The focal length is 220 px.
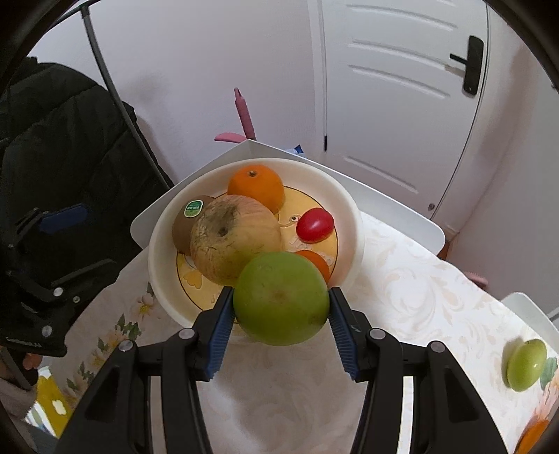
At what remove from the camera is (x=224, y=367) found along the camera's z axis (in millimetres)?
143

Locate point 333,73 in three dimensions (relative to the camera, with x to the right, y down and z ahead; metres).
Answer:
(0.265, -0.814, 0.808)

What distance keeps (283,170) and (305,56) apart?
0.963 metres

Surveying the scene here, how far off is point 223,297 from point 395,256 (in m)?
0.161

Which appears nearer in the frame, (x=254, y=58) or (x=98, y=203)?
(x=98, y=203)

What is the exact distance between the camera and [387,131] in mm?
863

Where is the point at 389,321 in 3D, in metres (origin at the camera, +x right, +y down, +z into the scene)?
(0.090, 0.069, 0.150)

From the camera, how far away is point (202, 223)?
0.150 m

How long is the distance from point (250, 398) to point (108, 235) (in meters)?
0.389

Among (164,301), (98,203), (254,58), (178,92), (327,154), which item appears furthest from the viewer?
(327,154)

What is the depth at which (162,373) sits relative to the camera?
5.1 centimetres

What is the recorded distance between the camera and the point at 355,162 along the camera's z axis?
1150 millimetres

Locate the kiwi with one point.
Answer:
(189,224)

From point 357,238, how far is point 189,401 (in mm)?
157

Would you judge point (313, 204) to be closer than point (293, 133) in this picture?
Yes

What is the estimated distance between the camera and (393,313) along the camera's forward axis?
0.154 metres

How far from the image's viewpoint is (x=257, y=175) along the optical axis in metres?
0.197

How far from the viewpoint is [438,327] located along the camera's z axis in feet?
0.449
